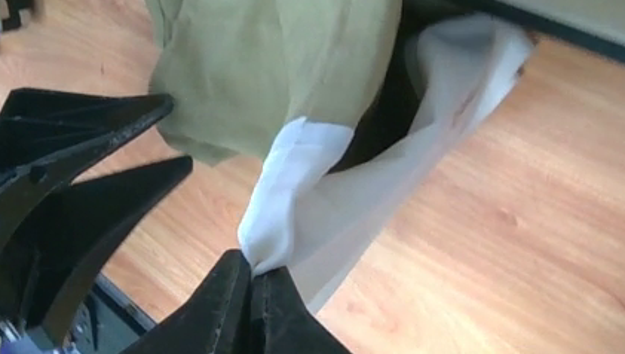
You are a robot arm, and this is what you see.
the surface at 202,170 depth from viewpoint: 41 cm
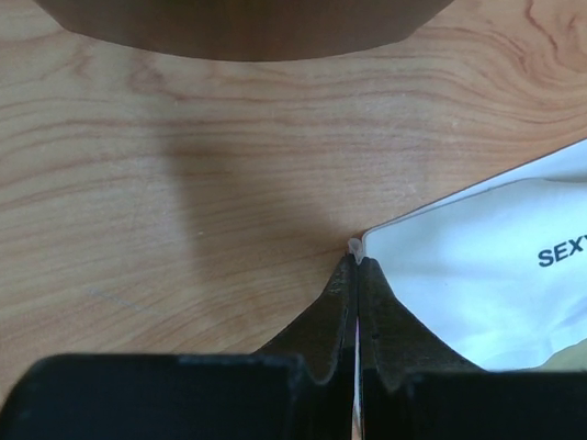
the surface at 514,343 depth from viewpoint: 17 cm
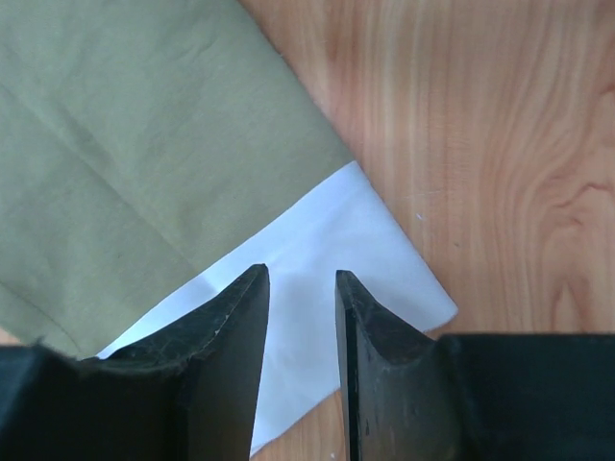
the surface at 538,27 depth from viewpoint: 17 cm
